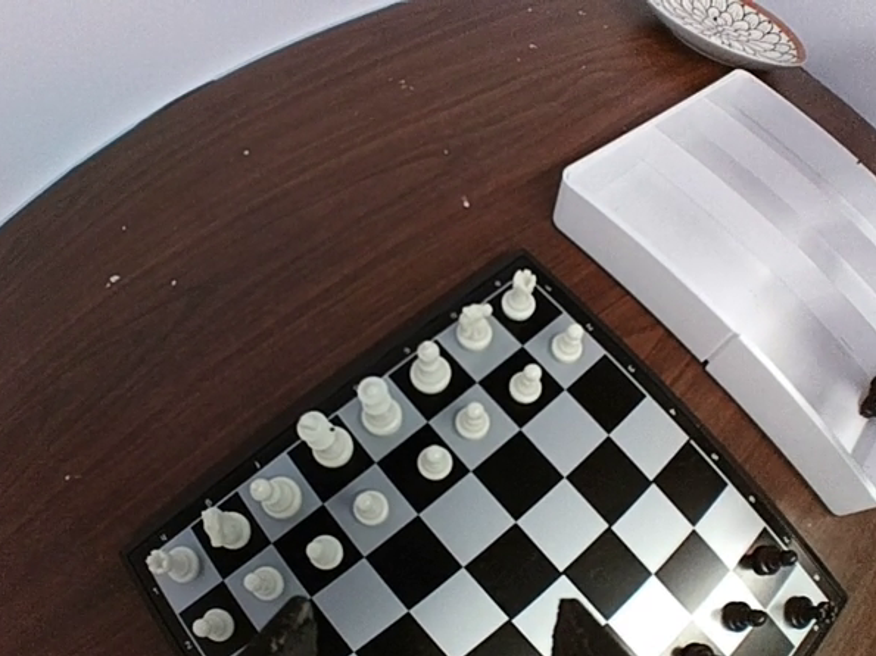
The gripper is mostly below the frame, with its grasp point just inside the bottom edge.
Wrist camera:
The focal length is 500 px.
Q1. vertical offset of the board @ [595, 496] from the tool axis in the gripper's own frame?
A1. Down 5.8 centimeters.

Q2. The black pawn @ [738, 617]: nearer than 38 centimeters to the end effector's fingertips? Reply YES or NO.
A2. YES.

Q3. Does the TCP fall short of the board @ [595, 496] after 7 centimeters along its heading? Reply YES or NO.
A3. YES.

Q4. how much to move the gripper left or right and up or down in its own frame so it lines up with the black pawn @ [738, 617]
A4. Right 14.6 centimeters, down 9.7 centimeters.

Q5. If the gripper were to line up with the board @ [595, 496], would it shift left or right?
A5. right

